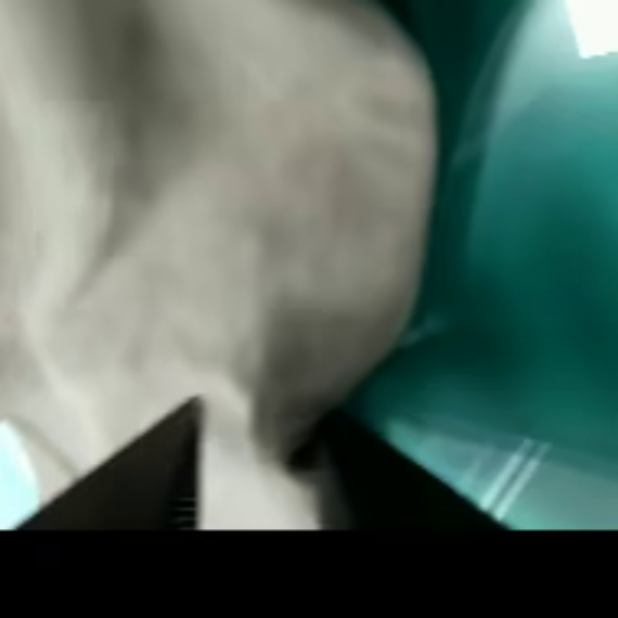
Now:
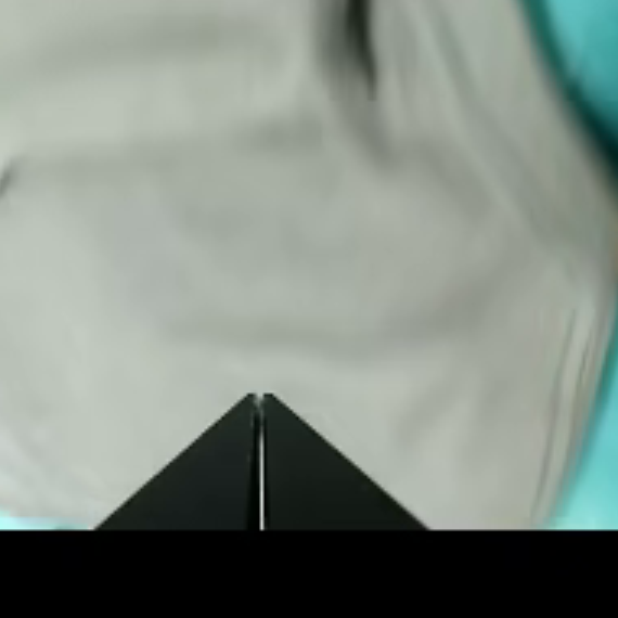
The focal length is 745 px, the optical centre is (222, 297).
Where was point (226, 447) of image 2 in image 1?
on the gripper
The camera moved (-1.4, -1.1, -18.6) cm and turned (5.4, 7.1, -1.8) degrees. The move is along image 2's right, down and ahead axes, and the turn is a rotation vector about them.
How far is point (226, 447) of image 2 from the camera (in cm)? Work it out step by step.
Match in image 1: it moves with the camera, so can't triangulate
Depth by eye ≈ 16.0 cm
